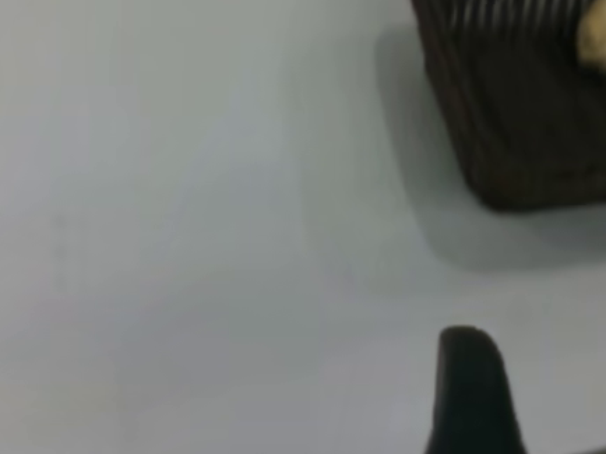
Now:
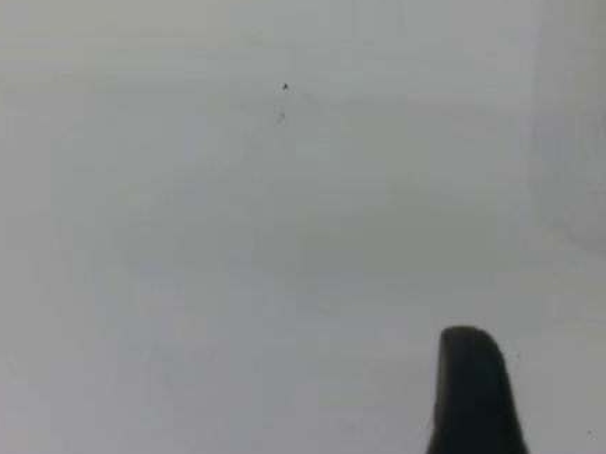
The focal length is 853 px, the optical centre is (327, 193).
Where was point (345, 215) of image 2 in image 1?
[149, 328]
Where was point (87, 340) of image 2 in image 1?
out of view
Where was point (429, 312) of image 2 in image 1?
[251, 396]
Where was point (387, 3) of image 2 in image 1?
[138, 115]
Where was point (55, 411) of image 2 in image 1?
out of view
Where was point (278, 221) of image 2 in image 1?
[83, 353]
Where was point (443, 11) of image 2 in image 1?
[193, 111]
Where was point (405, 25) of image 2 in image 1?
[161, 132]
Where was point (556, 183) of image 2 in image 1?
[334, 243]
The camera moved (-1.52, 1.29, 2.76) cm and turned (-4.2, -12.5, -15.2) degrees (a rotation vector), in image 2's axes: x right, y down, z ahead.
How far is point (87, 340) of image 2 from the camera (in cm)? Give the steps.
Same point in image 1: out of view, so can't triangulate
Depth: about 43.9 cm
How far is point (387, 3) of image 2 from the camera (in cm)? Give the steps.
Same point in image 1: (138, 115)
Lens distortion: small
Without the rotation = (138, 115) rotated by (4.2, 12.5, 15.2) degrees = (359, 32)
Parallax in y = 32 - 3 = 29 px
Pixels from centre = 32 - 193 = -161 px
Depth = (focal length * move down - pixels from centre * move ahead) / parallax = (853 * 1.29 - (-161) * 2.76) / 29 = (1100.37 - (-444.36)) / 29 = 1544.73 / 29 = 53.3 cm
